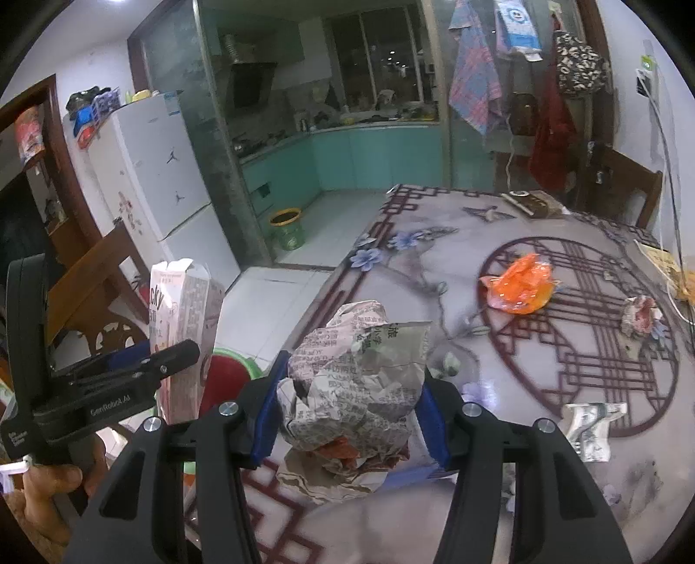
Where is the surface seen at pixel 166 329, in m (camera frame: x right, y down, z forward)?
(-0.137, 0.027, 0.167)

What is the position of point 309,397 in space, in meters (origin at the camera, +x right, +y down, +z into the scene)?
(-0.013, 0.037, 0.087)

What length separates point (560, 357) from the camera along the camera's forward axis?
252mm

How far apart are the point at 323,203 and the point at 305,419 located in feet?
9.31

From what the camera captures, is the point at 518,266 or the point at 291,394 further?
the point at 518,266

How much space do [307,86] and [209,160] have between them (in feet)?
6.49

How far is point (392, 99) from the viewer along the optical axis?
2.32 m

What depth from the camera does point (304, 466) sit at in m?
0.09

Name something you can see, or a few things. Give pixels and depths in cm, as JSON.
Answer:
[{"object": "orange wrapper", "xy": [519, 290], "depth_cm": 30.9}, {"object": "crumpled newspaper wad", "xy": [356, 390], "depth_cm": 8.8}]

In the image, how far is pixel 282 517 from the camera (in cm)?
18.0

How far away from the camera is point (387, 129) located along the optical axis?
86.81 inches

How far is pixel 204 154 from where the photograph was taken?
56.02 inches

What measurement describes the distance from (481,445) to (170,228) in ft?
5.51

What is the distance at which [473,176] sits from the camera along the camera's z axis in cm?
106.9

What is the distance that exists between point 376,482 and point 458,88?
1185 mm

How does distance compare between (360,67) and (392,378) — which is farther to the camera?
(360,67)

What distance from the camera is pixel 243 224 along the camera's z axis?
1.78m

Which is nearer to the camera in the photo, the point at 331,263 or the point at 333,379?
the point at 333,379
